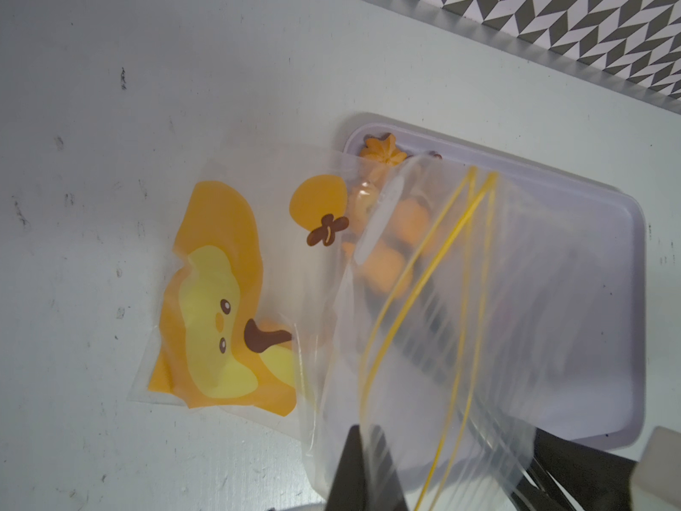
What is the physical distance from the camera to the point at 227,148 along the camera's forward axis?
0.708 feet

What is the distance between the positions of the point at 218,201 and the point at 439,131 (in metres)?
0.213

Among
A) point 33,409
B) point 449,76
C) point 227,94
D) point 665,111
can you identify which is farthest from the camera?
point 665,111

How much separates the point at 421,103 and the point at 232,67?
168 mm

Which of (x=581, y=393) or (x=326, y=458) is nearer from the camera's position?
(x=326, y=458)

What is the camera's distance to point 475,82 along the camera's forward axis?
12.02 inches

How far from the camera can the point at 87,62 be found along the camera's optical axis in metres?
0.196

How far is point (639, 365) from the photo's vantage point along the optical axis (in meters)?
0.331

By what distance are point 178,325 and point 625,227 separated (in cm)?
50.2

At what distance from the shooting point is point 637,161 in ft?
1.242

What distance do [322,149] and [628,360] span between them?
0.424 m

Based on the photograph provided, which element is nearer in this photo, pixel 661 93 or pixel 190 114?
pixel 190 114

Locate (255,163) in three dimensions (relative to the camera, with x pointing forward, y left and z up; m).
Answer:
(0.218, 0.063, 0.063)

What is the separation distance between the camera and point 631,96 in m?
0.392

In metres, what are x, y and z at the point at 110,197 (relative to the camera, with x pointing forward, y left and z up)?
(0.191, 0.147, 0.034)

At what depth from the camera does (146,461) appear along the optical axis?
179 mm

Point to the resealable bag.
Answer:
[429, 309]

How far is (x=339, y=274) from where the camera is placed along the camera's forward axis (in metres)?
0.221
